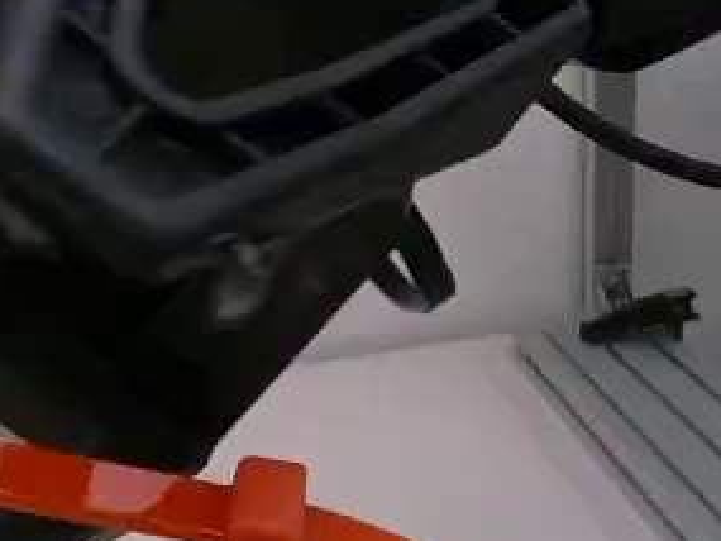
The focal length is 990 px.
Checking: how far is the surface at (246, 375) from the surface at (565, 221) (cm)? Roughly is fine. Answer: 88
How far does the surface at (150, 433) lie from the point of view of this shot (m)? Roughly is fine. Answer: 0.15
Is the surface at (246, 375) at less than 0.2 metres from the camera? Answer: Yes
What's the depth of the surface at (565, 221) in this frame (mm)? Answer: 998
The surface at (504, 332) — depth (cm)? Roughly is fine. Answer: 103
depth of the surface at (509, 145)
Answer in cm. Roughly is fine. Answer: 96
